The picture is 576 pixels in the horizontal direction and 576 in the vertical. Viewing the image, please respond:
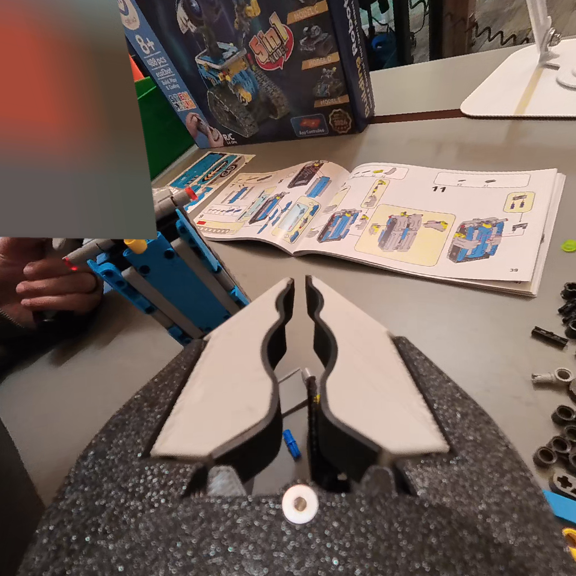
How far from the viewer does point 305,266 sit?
0.273 m

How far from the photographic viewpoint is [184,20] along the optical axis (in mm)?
399

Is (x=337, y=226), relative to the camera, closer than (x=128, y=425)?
No

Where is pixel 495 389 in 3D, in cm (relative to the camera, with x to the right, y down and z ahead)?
(11.1, 5.5, 15.2)

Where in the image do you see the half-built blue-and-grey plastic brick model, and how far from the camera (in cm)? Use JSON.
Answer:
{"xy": [174, 286], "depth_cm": 19.2}

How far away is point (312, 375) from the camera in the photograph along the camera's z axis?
18.9cm

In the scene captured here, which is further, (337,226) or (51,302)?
(51,302)

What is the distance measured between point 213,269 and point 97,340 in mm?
195

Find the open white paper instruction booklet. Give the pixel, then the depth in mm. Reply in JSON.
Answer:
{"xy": [404, 219], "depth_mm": 255}

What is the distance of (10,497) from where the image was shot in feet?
0.667

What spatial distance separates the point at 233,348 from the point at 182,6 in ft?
1.521

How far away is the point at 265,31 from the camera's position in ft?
1.183

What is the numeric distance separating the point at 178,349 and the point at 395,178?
0.252 m

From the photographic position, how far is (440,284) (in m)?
0.208

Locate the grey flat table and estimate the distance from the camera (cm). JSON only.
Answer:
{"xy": [431, 137], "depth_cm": 33.5}

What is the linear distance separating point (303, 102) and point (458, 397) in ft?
1.391

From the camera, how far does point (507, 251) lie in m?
0.199

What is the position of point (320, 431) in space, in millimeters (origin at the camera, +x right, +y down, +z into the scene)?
(9, 38, 75)

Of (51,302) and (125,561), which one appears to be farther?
(51,302)

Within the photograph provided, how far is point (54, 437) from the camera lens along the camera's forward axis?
0.804ft
